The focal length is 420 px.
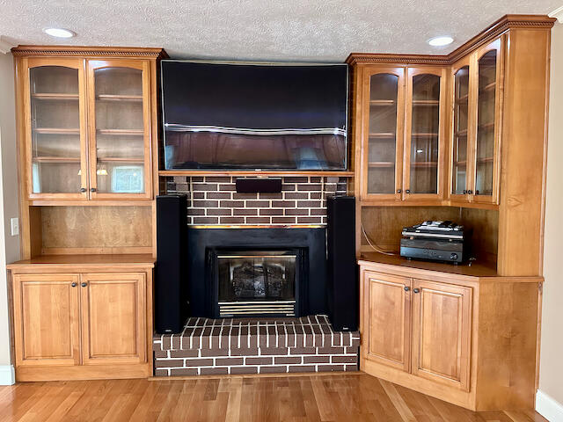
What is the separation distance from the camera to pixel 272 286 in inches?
140

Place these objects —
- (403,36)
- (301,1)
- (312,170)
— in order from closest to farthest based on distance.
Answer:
(301,1)
(403,36)
(312,170)

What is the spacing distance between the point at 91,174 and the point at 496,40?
2941 millimetres

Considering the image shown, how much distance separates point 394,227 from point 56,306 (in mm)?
2738

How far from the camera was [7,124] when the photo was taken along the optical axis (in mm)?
3014

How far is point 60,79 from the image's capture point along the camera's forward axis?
3.14 meters

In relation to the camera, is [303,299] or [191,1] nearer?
[191,1]

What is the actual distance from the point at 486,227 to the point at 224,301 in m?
2.18

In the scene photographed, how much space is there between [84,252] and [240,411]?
72.2 inches

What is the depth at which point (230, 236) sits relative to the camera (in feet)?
11.7

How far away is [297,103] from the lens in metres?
3.29

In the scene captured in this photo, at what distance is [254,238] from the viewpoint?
358 centimetres

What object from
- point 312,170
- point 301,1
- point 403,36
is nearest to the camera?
point 301,1

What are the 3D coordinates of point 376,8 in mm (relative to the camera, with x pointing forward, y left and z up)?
(2350, -525, 1126)

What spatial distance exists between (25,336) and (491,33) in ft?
12.5

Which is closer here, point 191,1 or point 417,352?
point 191,1

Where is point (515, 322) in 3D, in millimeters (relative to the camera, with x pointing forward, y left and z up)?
(2688, -1484, -707)

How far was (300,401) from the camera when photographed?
282 centimetres

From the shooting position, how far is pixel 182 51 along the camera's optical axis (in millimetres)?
3131

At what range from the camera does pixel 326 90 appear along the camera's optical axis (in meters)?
3.29

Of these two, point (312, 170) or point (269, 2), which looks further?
point (312, 170)

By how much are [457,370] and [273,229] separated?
1.73 metres

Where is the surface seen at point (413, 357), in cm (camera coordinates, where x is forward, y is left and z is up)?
(298, -93, -103)
